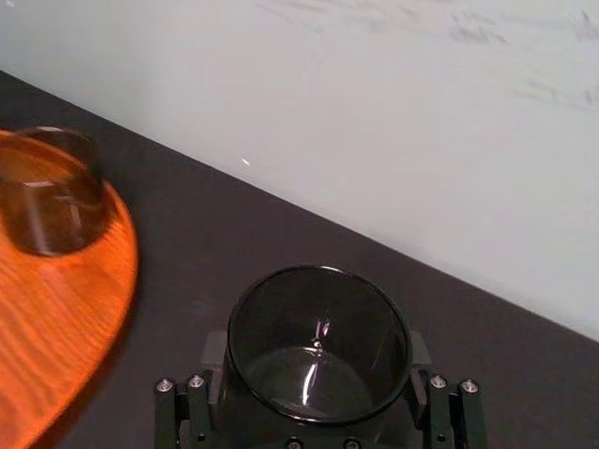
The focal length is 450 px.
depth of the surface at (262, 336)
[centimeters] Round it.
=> 19
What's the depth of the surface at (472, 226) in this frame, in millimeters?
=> 339
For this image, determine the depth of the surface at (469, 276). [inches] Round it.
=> 14
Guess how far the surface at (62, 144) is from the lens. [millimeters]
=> 304
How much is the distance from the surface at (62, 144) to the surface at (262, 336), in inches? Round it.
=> 8
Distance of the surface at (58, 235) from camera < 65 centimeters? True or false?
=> True
